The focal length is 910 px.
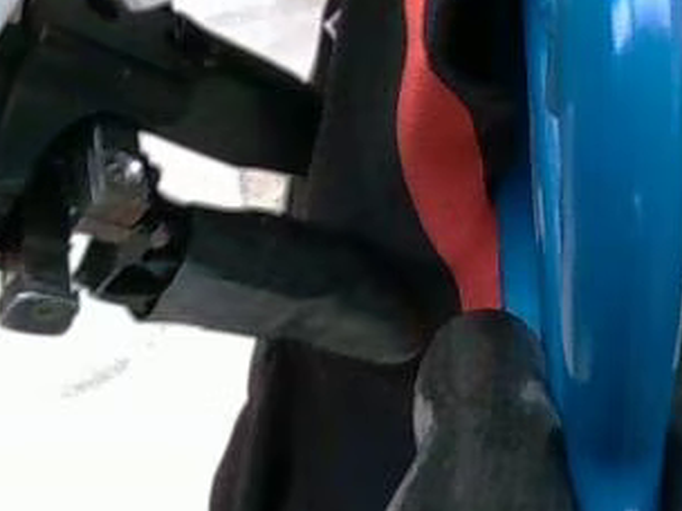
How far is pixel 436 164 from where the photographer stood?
0.116m

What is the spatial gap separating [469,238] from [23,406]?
94.6 centimetres

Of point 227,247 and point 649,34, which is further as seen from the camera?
point 227,247

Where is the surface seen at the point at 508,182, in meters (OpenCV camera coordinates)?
(0.022, -0.009, 0.113)

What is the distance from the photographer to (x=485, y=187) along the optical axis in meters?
0.116

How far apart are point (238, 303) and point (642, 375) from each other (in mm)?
107

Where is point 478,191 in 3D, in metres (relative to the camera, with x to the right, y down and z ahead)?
(0.018, -0.008, 0.117)

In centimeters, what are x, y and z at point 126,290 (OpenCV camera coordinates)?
(-3.5, 0.6, 15.5)

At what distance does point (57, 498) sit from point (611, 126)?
3.108 feet

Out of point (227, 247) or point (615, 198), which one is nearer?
point (615, 198)

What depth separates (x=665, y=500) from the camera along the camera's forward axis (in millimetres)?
63

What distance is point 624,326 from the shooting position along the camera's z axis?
59mm

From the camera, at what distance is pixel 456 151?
0.373 ft

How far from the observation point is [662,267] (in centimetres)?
5.8

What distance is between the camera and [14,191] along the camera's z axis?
148 millimetres

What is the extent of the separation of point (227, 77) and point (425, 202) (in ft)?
0.216

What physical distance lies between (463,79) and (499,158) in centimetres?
1.3

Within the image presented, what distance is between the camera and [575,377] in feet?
0.203

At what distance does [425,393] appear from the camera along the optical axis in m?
0.075
